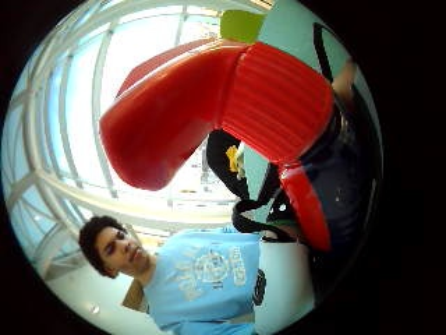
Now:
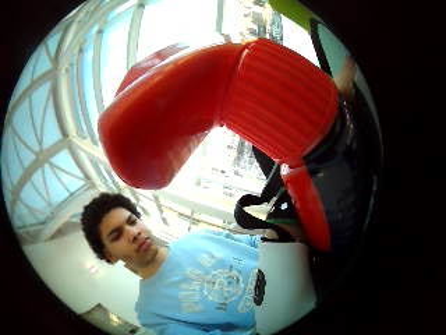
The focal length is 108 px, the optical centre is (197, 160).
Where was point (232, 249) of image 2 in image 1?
[209, 237]
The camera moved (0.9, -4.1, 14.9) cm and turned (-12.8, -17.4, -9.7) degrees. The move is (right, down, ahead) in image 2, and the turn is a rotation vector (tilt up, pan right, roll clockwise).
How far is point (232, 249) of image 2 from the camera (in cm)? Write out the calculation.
In image 1: (209, 237)
Lens distortion: too large to triangulate
Depth: about 29.4 cm
